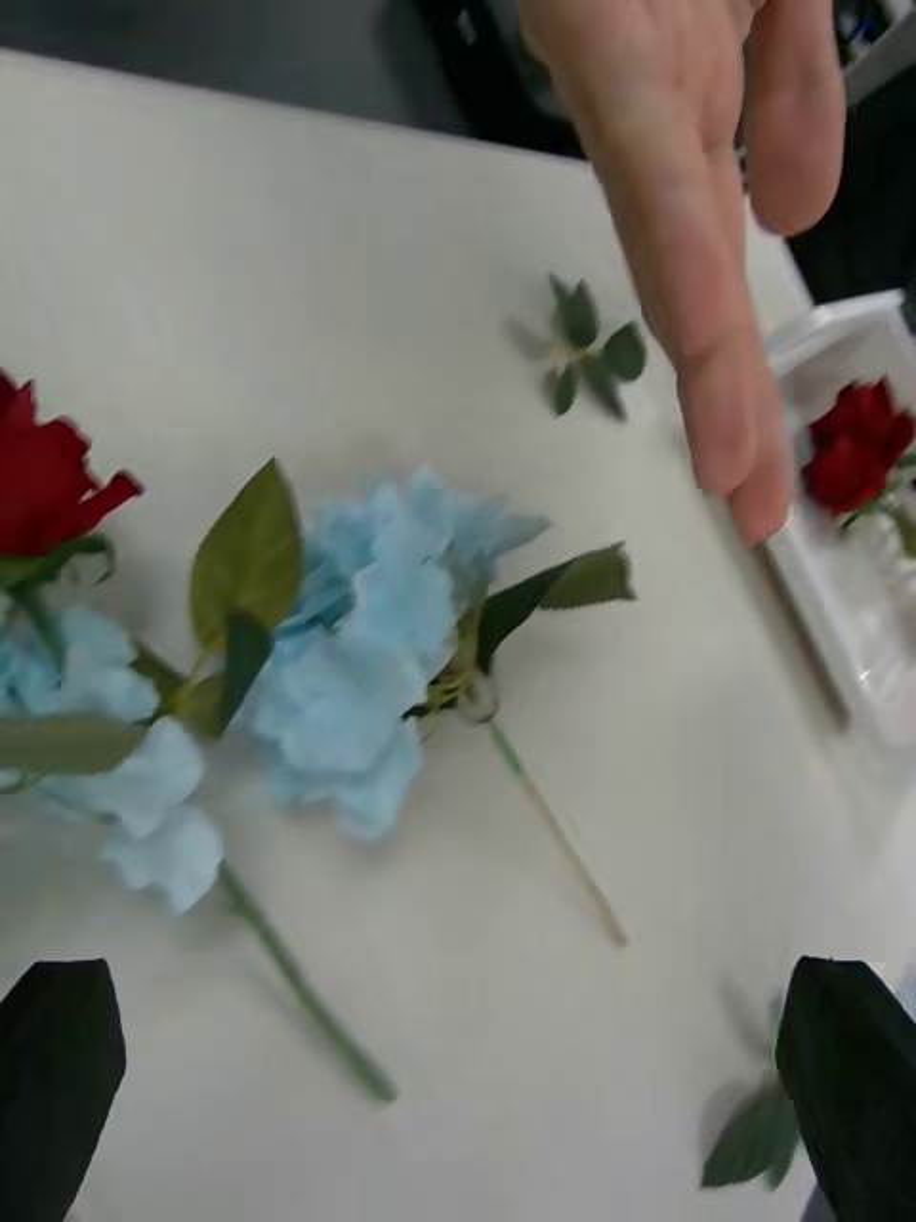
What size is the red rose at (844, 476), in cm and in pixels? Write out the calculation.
True size ≈ 6.3 cm
Opposite edges: (819, 451), (869, 501)
Apparent size = √((869 − 819)² + (501 − 451)²) = 71 px
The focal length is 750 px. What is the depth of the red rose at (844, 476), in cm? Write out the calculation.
Depth = focal length × true size / apparent size = 750 × 6.3 / 71 = 66.5 cm
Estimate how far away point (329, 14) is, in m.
1.685
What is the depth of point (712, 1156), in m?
0.407
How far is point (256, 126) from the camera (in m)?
0.415
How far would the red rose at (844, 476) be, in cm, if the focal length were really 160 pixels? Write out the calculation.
Depth = focal length × true size / apparent size = 160 × 6.3 / 71 = 14.2 cm
